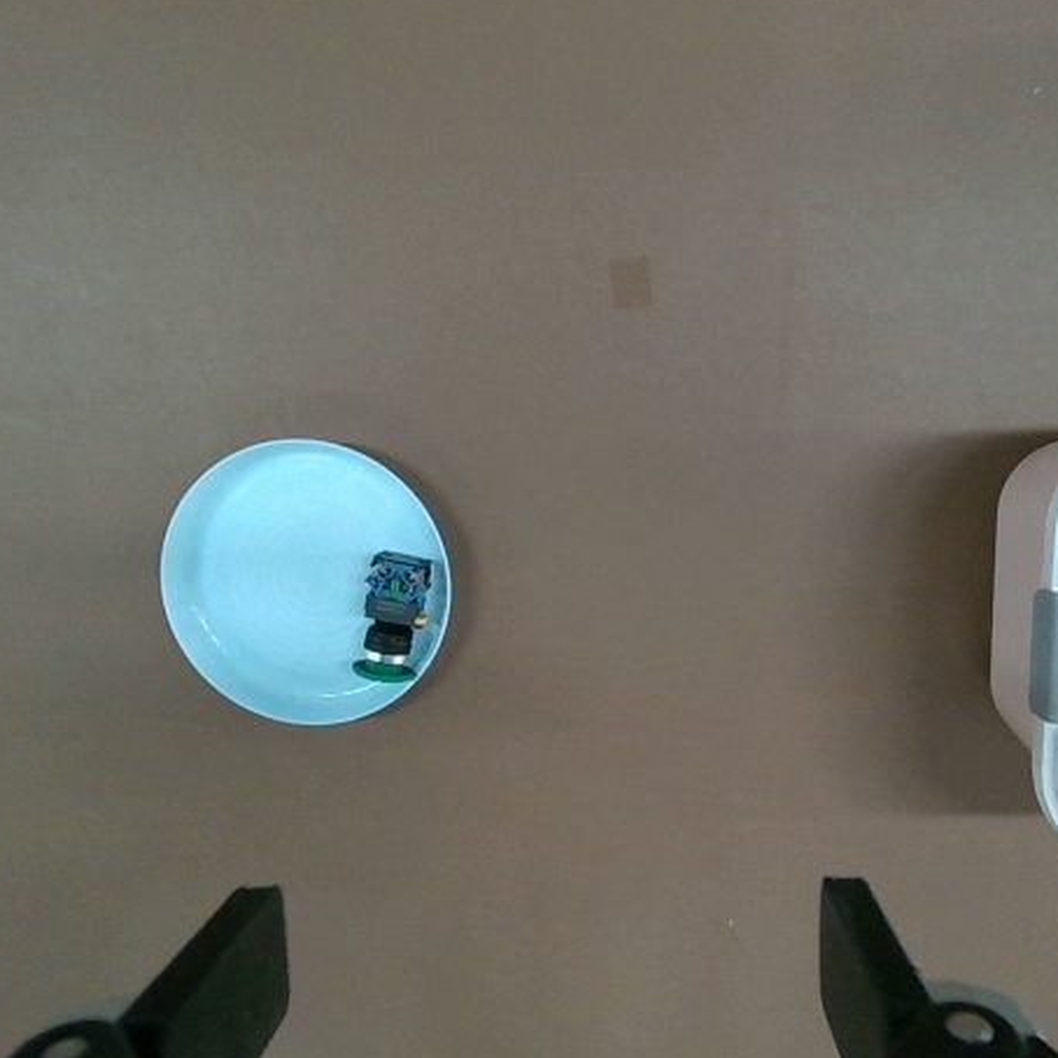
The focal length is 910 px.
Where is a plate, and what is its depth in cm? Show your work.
Pixel: (262, 569)
Edges: (201, 476), (410, 685)
Size in pixels = sqrt((410 - 201)^2 + (685 - 476)^2) = 296 px
True size: about 18.4 cm
Distance from the camera = focal length * true size / size in pixels = 910 * 18.4 / 296 = 56.6 cm
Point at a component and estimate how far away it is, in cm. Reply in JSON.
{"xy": [397, 616], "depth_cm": 55.5}
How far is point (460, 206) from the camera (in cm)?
54.2
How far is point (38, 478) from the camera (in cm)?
57.5
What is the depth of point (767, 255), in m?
0.54
